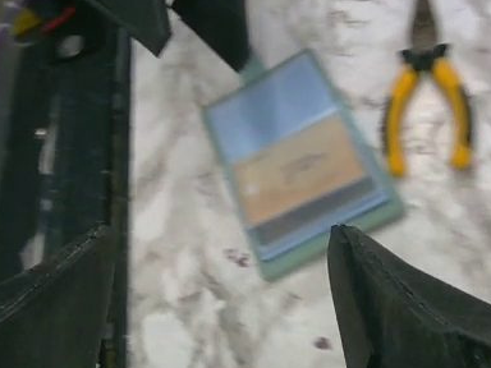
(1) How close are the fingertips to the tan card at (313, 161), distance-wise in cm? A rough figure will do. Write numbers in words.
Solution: twenty-two centimetres
